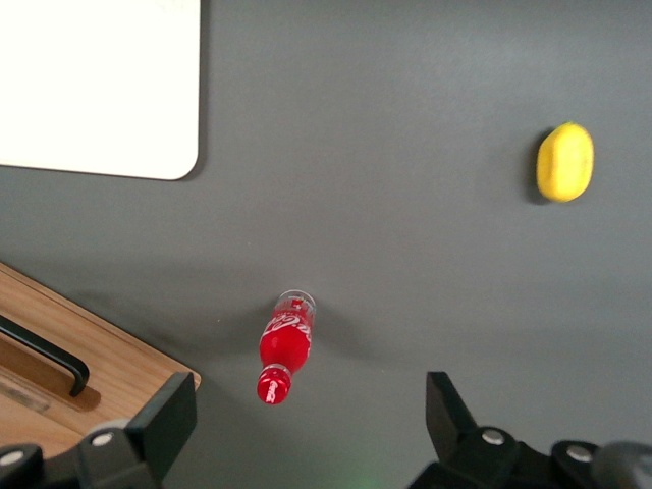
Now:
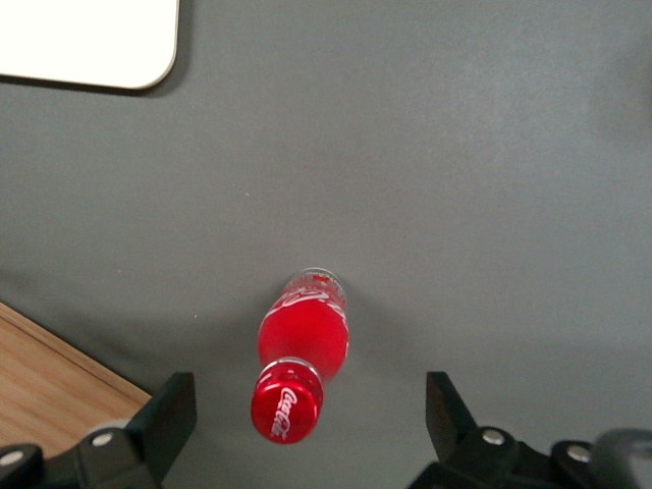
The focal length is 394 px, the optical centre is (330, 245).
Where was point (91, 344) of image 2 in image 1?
[150, 338]
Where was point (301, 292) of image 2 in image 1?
[283, 319]
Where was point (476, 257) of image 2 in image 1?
[399, 281]
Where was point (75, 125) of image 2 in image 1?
[133, 201]
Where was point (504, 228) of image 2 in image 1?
[418, 263]
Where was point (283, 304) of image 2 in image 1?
[272, 328]
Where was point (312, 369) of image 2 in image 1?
[285, 370]
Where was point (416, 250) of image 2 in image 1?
[360, 277]
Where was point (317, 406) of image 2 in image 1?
[287, 389]
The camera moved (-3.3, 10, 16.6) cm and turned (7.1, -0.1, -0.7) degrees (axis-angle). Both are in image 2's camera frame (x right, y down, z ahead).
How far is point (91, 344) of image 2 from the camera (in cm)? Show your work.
Match in image 1: (150, 338)
Lens distortion: small
Corrected for the turn = (150, 338) rotated by (-7.1, 0.1, 0.7) degrees = (143, 389)
Shift in x = 143 - 91 = 52 px
Pixels from centre = 143 - 330 = -187 px
Depth = (focal length · move right - pixels from centre · move ahead) / shift = (394 · (-3.3) - (-187) · 16.6) / 52 = (-1300.2 - (-3104.2)) / 52 = 1804 / 52 = 34.7 cm
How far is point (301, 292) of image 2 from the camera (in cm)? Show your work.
Match in image 1: (283, 319)
Lens distortion: small
Corrected for the turn = (283, 319) rotated by (-7.1, 0.1, 0.7) degrees = (281, 370)
Shift in y = 370 - 292 = 78 px
Pixels from centre = 370 - 245 = 125 px
Depth = (focal length · move down - pixels from centre · move ahead) / shift = (394 · 10 - 125 · 16.6) / 78 = (3940 - 2075) / 78 = 1865 / 78 = 23.9 cm
